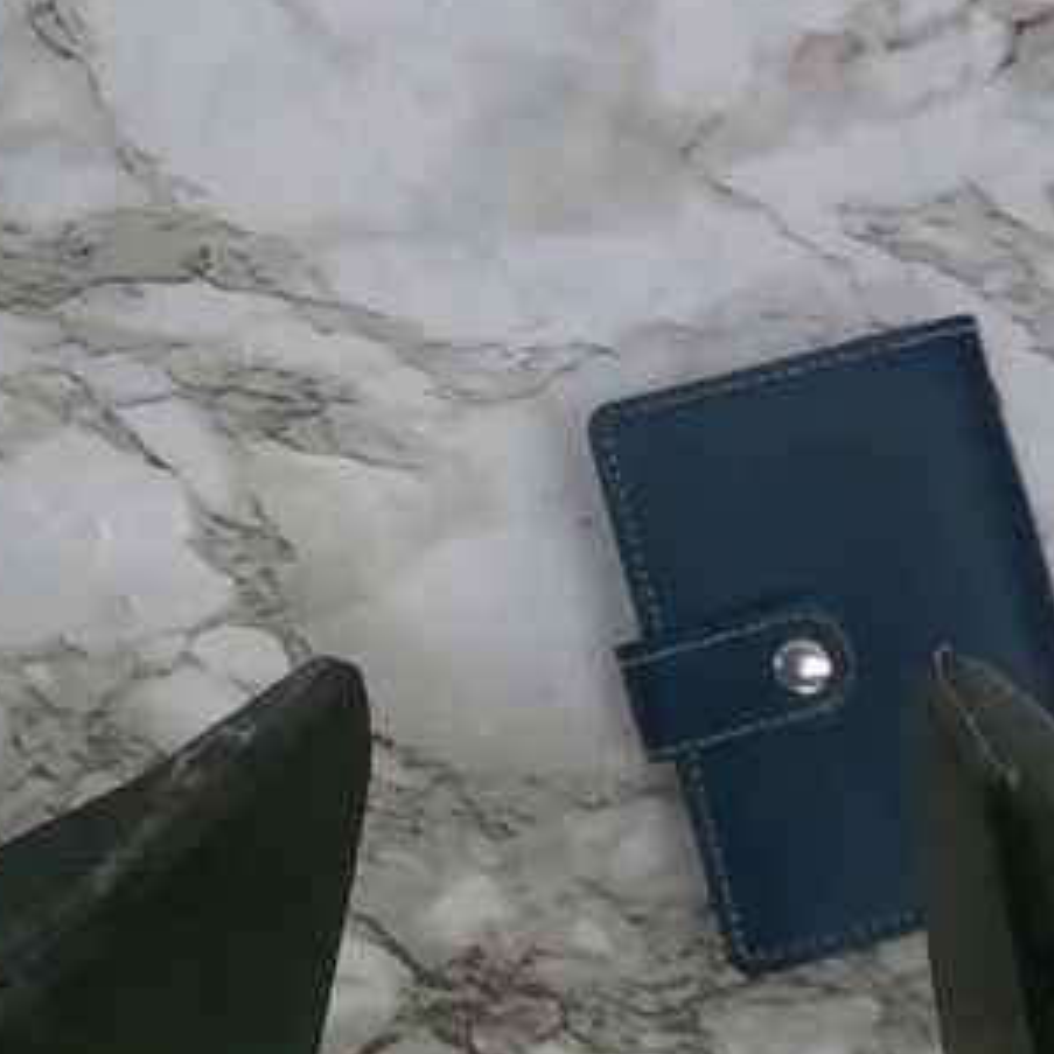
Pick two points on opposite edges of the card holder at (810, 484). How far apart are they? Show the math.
Physical span ≈ 10.5 cm
Edges: (763, 365), (916, 926)
Apparent span = √((916 - 763)² + (926 - 365)²) = 581 px
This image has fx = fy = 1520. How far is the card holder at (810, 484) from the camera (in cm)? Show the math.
Distance = focal length · physical span / apparent span = 1520 · 10.5 / 581 = 27.5 cm
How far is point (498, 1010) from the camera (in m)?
0.28
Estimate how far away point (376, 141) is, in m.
0.28
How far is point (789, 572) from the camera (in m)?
0.27
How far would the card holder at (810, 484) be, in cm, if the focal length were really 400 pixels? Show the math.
Distance = focal length · physical span / apparent span = 400 · 10.5 / 581 = 7.2 cm
